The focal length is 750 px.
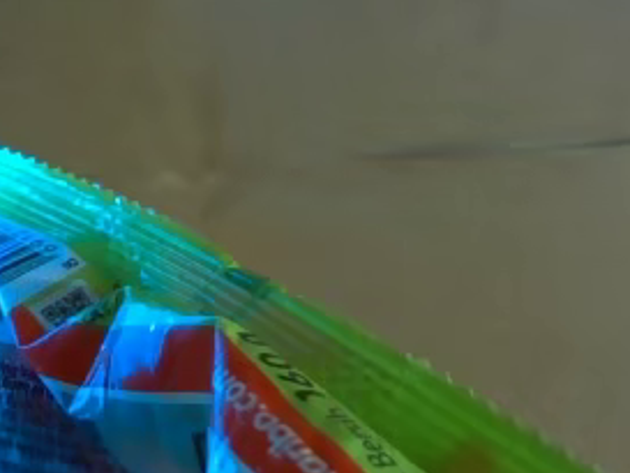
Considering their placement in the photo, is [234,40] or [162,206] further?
[162,206]

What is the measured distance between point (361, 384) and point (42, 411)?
45 mm

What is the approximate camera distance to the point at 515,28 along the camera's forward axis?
195mm

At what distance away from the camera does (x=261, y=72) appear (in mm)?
204

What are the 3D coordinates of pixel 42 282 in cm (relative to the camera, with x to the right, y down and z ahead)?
(-4.0, 0.7, 10.6)

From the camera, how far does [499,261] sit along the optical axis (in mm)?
227

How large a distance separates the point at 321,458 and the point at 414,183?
0.483 ft

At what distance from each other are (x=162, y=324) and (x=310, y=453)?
0.031 m

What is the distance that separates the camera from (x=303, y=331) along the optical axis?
0.101 meters

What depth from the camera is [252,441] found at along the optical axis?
80mm

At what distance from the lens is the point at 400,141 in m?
0.211

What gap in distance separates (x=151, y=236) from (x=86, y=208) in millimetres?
12

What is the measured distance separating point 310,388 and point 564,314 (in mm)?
164

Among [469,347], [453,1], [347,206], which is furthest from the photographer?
[469,347]

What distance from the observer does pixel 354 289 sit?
236 millimetres

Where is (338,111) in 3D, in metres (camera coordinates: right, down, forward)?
(0.005, -0.033, 0.208)

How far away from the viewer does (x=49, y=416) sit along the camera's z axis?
0.100 metres

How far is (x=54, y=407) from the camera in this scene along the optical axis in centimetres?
10.0

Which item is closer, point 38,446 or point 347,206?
point 38,446

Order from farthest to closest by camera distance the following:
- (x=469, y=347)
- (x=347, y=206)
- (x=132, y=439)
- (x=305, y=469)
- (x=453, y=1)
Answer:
1. (x=469, y=347)
2. (x=347, y=206)
3. (x=453, y=1)
4. (x=132, y=439)
5. (x=305, y=469)

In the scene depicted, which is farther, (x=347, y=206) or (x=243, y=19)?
(x=347, y=206)

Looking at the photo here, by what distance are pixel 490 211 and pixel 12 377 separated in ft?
0.496

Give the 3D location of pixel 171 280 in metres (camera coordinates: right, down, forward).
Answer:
(-0.021, 0.006, 0.106)
